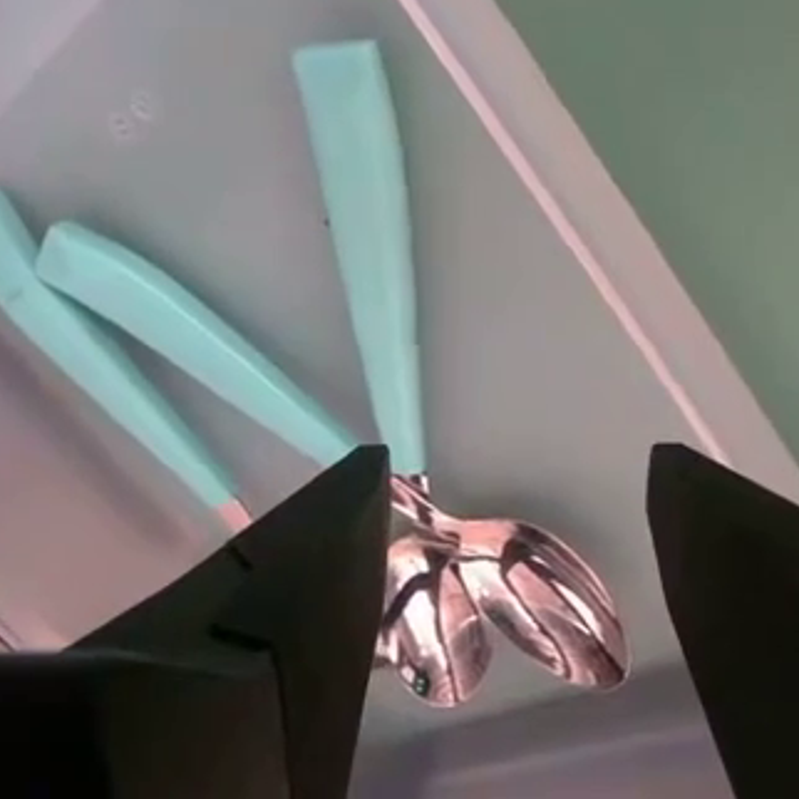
Input: Treated as a south-up map, would the light blue handle at [343, 80] lie to the south of the teal handle at [88, 266]?
Output: yes
Input: Which of the teal handle at [88, 266] or the light blue handle at [343, 80] leaves more empty space between itself and the top of the image?
Output: the teal handle
